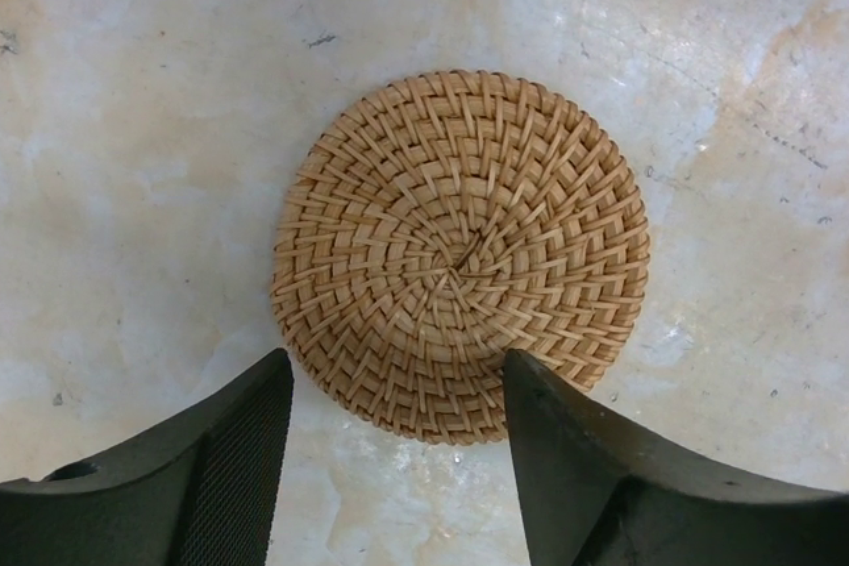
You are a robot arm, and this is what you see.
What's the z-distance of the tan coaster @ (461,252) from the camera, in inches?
5.8
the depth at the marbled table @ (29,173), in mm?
156
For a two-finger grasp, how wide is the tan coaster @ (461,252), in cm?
9.6
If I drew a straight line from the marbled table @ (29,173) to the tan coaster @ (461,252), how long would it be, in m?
0.121
